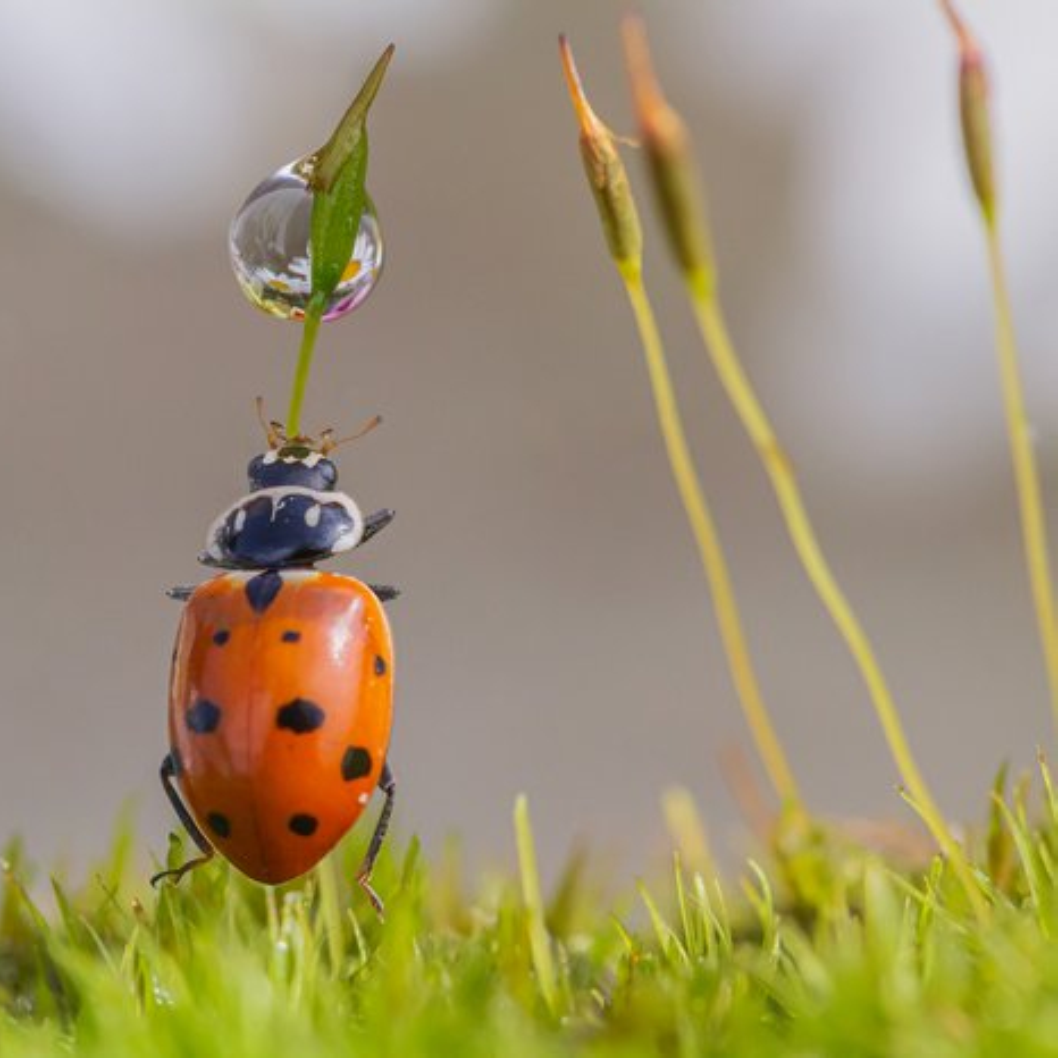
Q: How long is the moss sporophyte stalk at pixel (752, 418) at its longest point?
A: Tip to tip, the moss sporophyte stalk at pixel (752, 418) measures about 0.4 in.
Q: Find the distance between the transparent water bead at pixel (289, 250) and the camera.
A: The depth of the transparent water bead at pixel (289, 250) is 1.3 in.
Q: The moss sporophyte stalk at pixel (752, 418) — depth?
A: The moss sporophyte stalk at pixel (752, 418) is at a depth of 1.2 in.
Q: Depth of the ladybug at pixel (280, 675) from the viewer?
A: Relative to the camera, the ladybug at pixel (280, 675) sits at a depth of 1.4 in.
